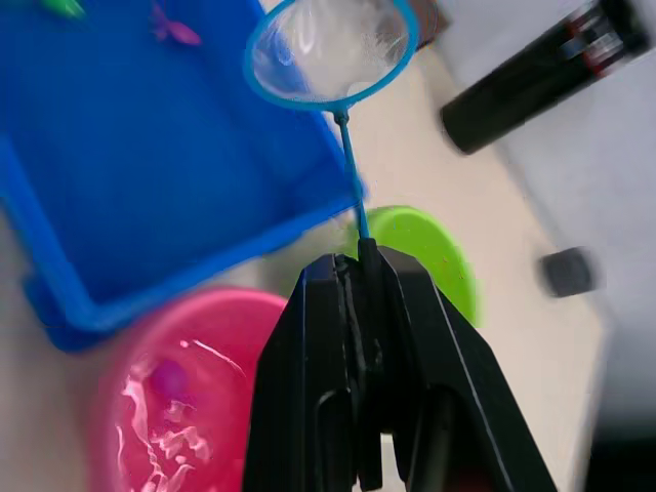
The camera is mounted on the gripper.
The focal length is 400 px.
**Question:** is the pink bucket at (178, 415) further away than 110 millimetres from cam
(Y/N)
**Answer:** Y

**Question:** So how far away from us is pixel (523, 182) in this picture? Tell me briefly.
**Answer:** Looks like 673 millimetres.

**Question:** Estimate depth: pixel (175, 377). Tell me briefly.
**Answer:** 219 millimetres or so.

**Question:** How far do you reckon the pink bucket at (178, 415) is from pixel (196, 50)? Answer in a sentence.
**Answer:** They're about 277 millimetres apart.

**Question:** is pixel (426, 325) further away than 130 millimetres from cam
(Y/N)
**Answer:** N

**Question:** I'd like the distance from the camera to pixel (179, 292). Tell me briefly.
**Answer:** 177 millimetres from the camera.

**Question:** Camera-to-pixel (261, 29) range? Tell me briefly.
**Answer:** 185 millimetres, roughly.

